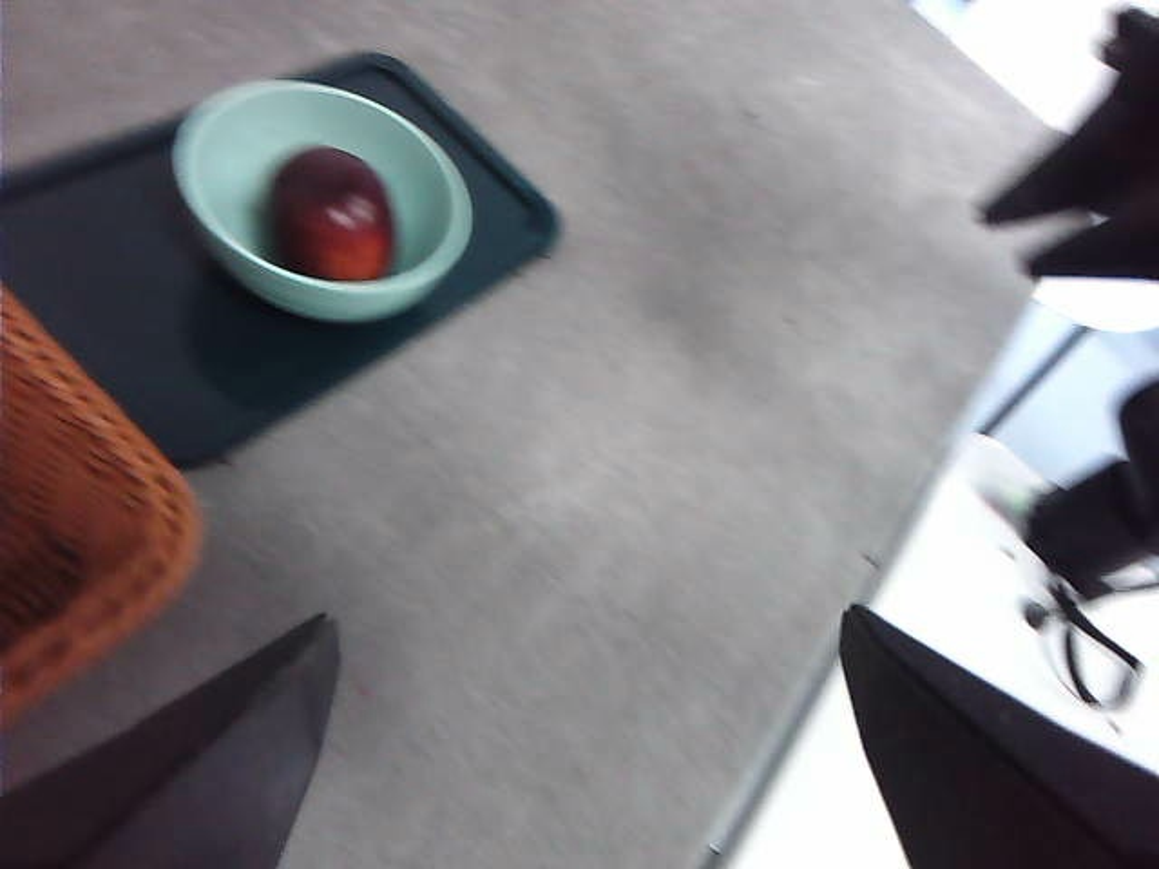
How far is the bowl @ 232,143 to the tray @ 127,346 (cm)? 10.3
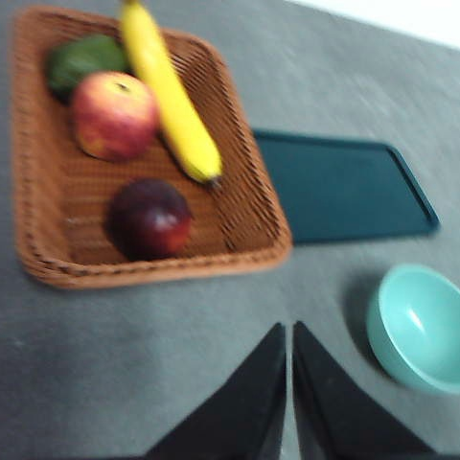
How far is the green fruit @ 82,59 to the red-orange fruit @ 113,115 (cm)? 7.6
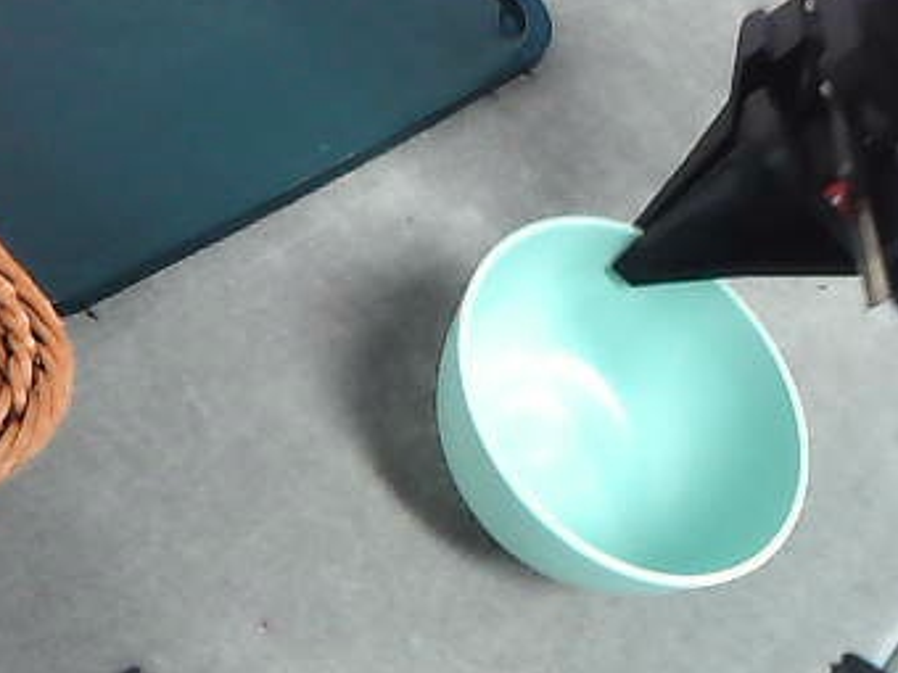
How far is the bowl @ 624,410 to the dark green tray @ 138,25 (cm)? 21.9
